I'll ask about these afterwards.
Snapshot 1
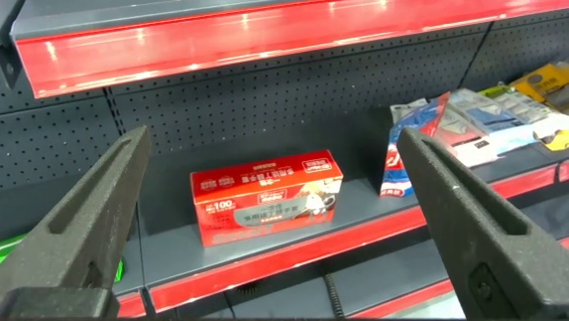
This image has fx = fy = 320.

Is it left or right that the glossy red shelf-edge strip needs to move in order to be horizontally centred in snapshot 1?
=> Right
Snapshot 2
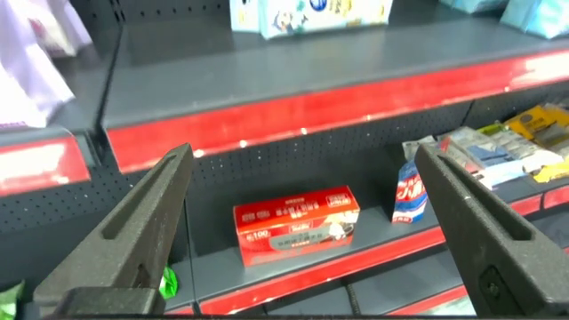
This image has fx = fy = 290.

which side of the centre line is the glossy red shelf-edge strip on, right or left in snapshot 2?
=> Left
